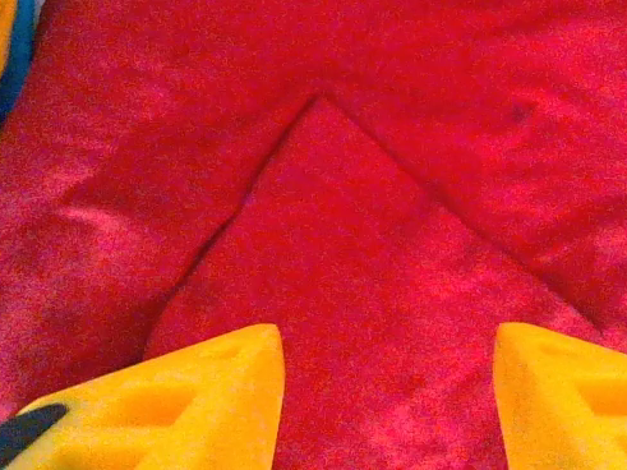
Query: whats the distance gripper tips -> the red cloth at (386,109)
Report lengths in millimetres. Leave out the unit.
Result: 119
